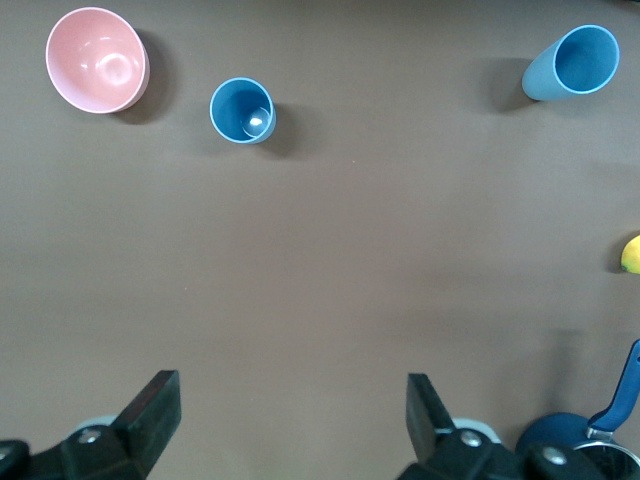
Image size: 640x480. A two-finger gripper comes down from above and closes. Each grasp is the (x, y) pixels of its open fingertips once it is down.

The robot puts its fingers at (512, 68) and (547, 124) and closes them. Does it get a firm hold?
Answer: No

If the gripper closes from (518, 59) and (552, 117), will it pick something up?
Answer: No

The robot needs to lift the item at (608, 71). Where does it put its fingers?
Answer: [[562, 31], [583, 99]]

